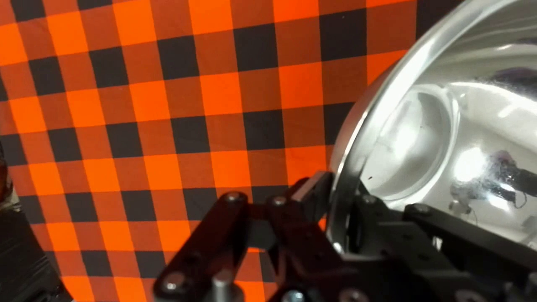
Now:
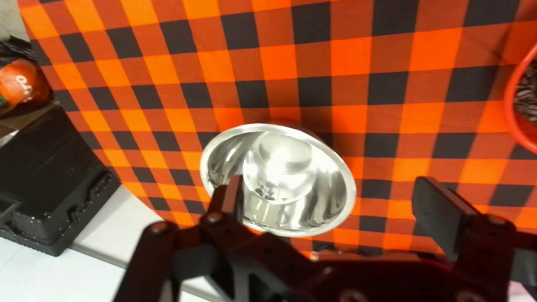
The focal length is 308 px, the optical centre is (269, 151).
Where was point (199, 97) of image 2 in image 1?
[192, 137]
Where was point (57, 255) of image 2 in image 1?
out of view
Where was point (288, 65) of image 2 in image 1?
[312, 88]
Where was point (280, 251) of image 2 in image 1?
on the gripper
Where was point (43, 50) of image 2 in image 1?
[2, 81]
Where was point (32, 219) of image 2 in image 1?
out of view
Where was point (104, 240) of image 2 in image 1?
out of view
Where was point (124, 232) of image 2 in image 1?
out of view
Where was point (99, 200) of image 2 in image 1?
out of view
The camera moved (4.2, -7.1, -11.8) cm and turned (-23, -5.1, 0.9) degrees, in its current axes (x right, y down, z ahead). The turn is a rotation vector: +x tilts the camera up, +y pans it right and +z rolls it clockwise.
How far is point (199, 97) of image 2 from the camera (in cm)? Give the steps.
In image 1: (192, 137)
Lens distortion: small
Without the rotation = (192, 137) rotated by (23, 5.1, -0.9) degrees = (213, 6)
Disparity in y = 6 − 97 = -91 px
Pixels from centre = 6 − 151 = -145 px
Depth = (focal length × move down − pixels from centre × move ahead) / disparity = (308 × (-7.1) − (-145) × (-11.8)) / (-91) = (-2186.8 − 1711) / (-91) = -3897.8 / (-91) = 42.8 cm
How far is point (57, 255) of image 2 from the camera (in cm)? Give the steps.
In image 1: out of view, so can't triangulate
Estimated depth ≈ 140.5 cm
